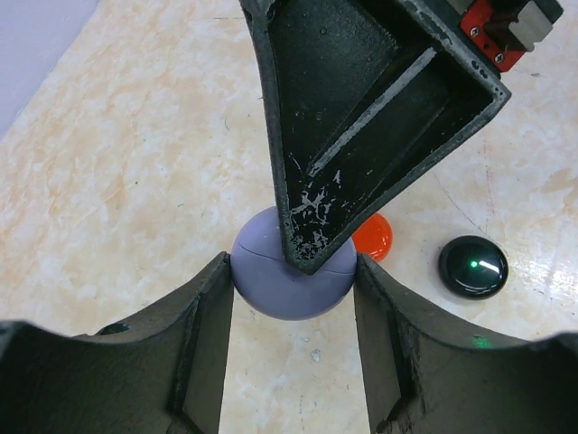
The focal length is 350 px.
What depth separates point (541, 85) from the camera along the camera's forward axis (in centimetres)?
31.3

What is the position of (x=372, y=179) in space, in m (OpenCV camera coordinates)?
(0.024, -0.011, 0.107)

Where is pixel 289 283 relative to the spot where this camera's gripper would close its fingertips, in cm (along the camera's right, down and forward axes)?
(-0.2, 0.5, -1.9)

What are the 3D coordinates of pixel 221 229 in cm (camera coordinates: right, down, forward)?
(-7.1, 1.2, 35.1)

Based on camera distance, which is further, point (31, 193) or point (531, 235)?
point (31, 193)

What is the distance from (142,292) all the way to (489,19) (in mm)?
354

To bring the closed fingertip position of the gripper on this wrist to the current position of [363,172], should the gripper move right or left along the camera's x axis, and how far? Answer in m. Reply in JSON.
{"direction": "right", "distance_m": 0.020}

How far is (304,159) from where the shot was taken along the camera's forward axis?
0.335 ft

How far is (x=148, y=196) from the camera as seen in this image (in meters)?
0.39

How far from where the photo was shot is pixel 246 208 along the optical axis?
35.2cm

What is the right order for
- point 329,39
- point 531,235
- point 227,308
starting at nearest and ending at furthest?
point 329,39
point 227,308
point 531,235

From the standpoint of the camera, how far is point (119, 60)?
0.49m

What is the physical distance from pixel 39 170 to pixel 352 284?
487 mm

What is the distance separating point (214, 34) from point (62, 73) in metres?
0.25

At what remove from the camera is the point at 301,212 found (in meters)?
0.11

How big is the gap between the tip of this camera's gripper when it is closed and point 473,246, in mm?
176

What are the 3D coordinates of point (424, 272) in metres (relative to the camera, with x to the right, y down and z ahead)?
(0.106, 0.045, 0.286)

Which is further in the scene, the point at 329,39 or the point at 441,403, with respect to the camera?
the point at 329,39

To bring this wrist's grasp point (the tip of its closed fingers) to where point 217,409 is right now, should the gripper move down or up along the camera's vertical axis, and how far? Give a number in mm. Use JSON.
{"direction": "down", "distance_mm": 42}

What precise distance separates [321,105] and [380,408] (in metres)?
0.09

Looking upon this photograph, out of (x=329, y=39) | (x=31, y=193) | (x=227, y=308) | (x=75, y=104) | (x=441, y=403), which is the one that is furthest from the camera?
(x=75, y=104)

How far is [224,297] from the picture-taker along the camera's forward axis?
121mm

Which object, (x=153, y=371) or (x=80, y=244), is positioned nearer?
(x=153, y=371)

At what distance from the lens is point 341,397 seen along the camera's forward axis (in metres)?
0.27

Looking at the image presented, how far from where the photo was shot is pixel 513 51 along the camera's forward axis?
0.293 feet

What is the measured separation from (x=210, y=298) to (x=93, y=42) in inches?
22.83

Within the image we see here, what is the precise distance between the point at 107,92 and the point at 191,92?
13.7 cm
